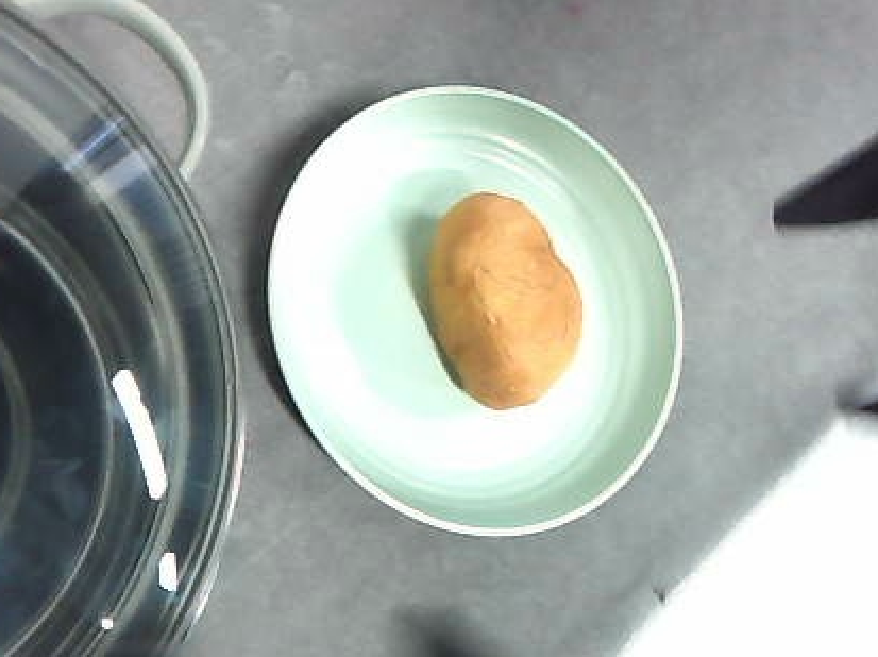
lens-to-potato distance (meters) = 0.420
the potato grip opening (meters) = 0.064
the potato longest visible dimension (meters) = 0.090
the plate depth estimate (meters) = 0.442
